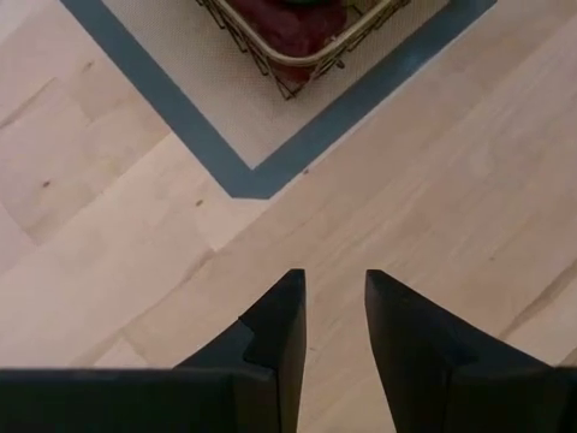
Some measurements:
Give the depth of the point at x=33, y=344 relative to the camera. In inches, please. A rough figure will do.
11 inches
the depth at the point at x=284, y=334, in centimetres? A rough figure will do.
7 centimetres
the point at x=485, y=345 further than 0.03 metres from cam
yes
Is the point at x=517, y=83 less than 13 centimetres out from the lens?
no
